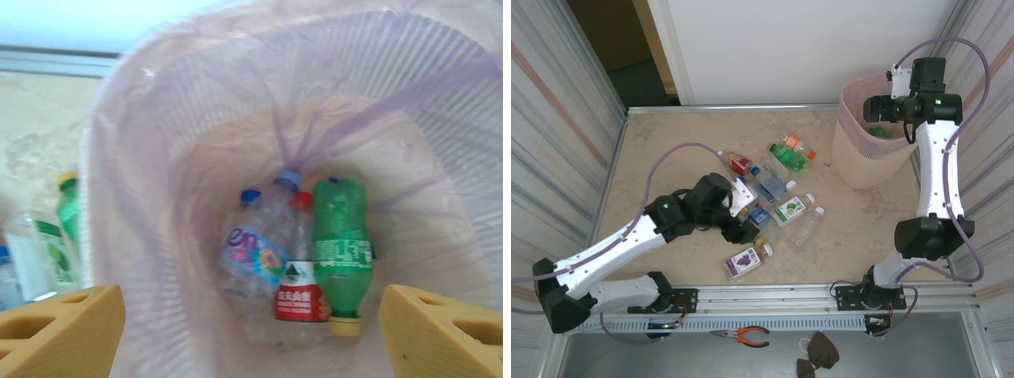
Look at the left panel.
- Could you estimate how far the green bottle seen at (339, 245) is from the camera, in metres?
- I'd estimate 0.311 m.
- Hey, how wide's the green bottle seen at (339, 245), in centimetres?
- About 6.0 cm.
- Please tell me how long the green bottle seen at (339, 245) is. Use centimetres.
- Looks like 14.7 cm.
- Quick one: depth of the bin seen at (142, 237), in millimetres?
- 174 mm, roughly.
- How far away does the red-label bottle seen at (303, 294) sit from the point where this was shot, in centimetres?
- 34.2 cm, roughly.
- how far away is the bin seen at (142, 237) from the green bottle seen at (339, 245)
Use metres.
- 0.206 m
